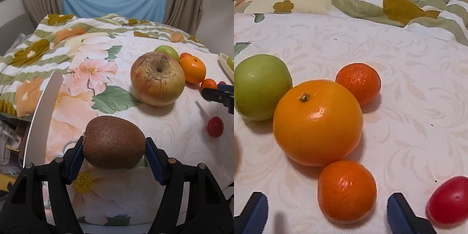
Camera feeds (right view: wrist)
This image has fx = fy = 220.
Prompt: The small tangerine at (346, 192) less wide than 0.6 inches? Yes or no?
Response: No

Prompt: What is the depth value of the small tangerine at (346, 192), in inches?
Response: 4.6 inches

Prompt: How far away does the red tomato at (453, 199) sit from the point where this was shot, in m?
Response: 0.115 meters

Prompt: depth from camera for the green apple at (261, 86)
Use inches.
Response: 5.9 inches

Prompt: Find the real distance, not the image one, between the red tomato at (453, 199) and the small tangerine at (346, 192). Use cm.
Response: 6.5 centimeters

